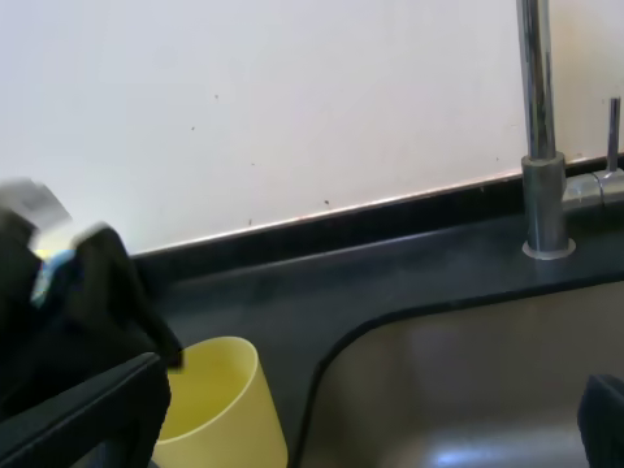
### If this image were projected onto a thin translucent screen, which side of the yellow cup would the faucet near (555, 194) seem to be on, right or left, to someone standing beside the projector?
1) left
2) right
2

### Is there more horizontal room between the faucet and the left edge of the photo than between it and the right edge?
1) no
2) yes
2

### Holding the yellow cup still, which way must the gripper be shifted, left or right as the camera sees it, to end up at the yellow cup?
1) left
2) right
1

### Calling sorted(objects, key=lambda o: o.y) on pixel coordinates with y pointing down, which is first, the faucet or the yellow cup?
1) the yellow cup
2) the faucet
2

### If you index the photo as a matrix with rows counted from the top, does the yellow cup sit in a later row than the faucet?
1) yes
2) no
1

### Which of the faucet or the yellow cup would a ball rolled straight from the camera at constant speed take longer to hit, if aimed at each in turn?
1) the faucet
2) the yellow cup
1

